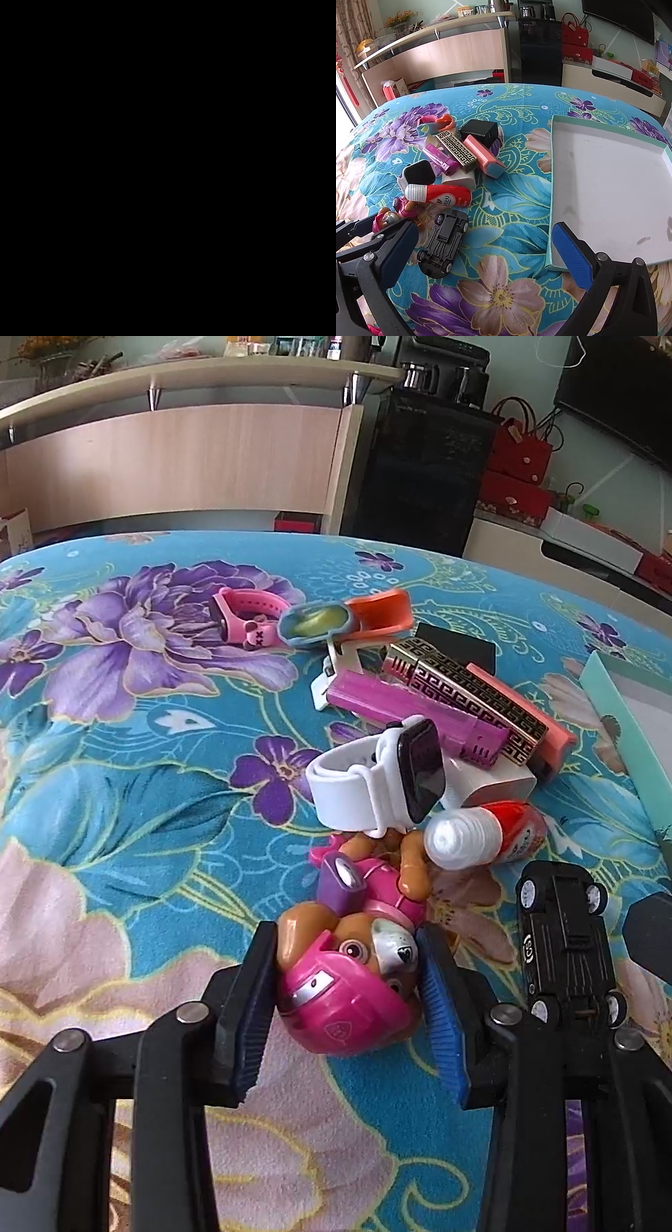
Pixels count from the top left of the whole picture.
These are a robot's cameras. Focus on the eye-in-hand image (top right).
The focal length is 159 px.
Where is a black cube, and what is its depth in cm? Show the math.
Location: (480, 130)
Opposite edges: (462, 125), (498, 137)
Span in the image = sqrt((498 - 462)^2 + (137 - 125)^2) = 38 px
Actual span: about 6.2 cm
Depth = focal length * actual span / span in the image = 159 * 6.2 / 38 = 25.9 cm
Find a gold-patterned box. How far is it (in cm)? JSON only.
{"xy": [457, 151], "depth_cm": 19.2}
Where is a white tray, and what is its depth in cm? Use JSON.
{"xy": [614, 186], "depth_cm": 16.4}
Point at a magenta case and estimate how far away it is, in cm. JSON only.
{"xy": [440, 159], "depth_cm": 19.3}
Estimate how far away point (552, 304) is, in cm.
10.5
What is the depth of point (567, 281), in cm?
11.6
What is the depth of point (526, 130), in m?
0.262
